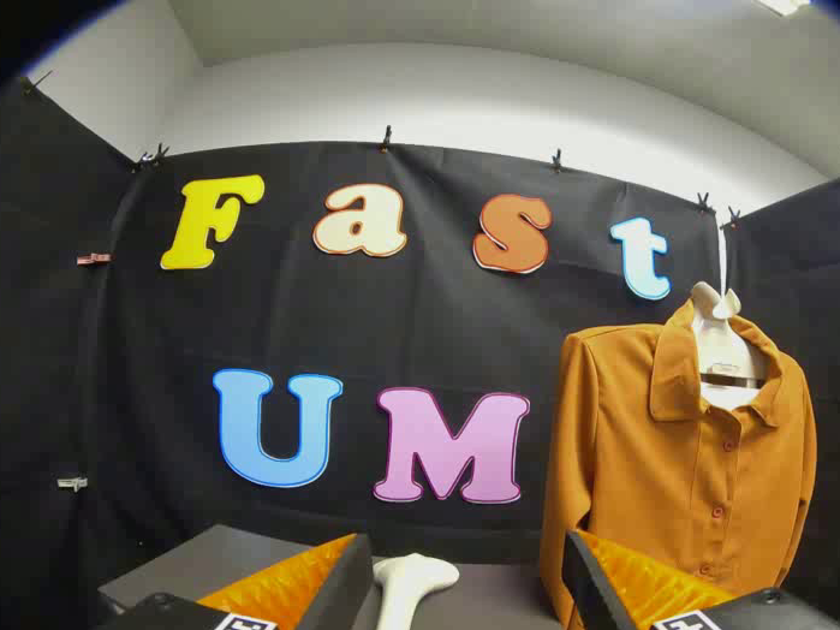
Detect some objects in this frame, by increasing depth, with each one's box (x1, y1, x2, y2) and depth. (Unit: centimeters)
- white clothes hanger: [691, 281, 767, 409], 43.4 cm
- yellow letter F: [160, 176, 264, 269], 76.8 cm
- blue letter U: [213, 369, 342, 488], 79.2 cm
- beige letter A: [312, 184, 407, 257], 88.9 cm
- pink letter M: [375, 387, 530, 504], 90.8 cm
- black curtain: [96, 142, 720, 563], 91.2 cm

